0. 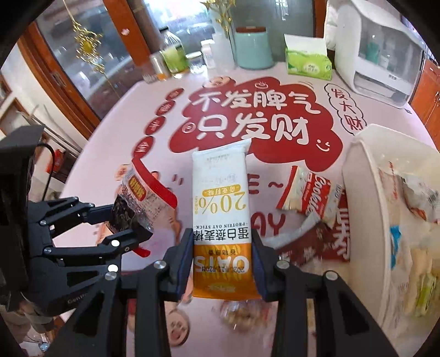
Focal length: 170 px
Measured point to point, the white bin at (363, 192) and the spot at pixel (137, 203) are 9 inches apart.
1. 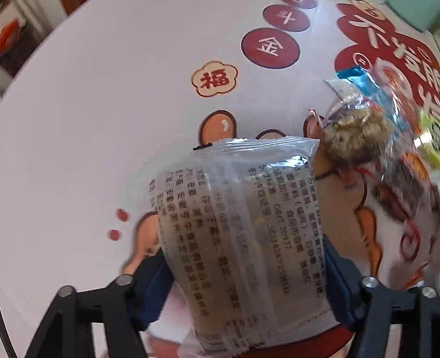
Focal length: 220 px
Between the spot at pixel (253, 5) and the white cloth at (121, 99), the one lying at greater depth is the spot at pixel (253, 5).
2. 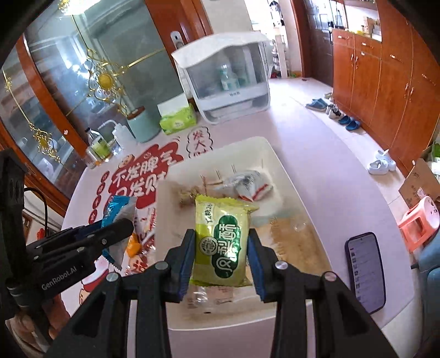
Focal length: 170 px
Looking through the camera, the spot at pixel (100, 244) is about 4 inches away.
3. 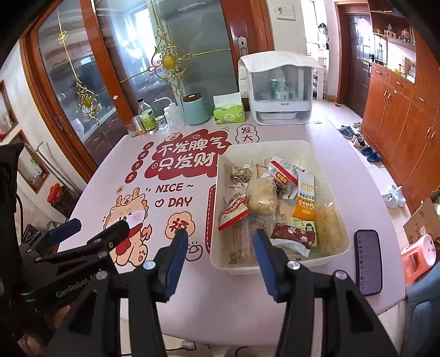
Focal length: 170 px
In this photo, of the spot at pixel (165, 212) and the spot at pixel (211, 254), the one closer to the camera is the spot at pixel (211, 254).
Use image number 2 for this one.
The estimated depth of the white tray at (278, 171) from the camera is 12 inches.
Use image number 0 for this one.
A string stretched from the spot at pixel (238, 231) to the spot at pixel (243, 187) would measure 1 inch.
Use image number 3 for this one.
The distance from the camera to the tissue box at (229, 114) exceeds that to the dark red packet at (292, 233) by 15 inches.
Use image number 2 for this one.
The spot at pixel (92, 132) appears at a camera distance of 23 inches.
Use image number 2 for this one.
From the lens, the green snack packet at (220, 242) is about 4 inches away.
